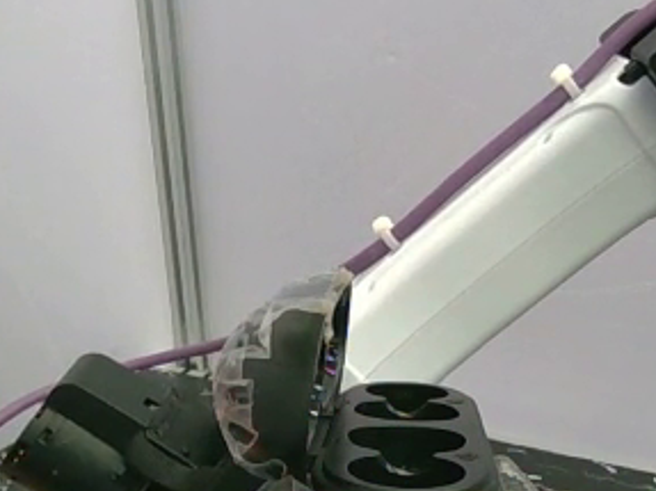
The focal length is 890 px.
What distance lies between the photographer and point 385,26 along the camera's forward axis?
84.3 centimetres

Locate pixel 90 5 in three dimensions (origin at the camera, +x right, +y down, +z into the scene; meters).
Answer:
(-0.220, -0.221, 0.892)

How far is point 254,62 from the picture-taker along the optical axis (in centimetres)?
92.0

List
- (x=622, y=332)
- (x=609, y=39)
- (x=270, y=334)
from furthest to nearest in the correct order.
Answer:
(x=622, y=332) → (x=609, y=39) → (x=270, y=334)

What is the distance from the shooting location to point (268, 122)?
0.931m

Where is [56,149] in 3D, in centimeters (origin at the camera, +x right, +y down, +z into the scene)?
(-25.0, -8.6, 87.2)

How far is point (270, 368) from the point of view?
0.352 feet

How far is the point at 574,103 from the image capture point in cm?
34.8

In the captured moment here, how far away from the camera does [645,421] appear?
0.811 meters

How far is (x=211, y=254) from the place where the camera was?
101.2cm

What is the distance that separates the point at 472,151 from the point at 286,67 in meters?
0.205

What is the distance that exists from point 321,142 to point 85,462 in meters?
0.555

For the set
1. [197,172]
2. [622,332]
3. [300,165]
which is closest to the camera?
[622,332]

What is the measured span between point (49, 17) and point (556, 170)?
62.9 cm

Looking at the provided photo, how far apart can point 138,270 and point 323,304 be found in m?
0.902

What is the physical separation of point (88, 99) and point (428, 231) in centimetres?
61.3

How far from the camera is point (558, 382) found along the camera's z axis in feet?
2.768

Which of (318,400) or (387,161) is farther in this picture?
(387,161)

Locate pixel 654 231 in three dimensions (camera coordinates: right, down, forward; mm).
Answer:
(286, -13, 765)

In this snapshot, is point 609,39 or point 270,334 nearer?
point 270,334

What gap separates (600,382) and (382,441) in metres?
0.748

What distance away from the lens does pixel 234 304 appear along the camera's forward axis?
1.017 meters
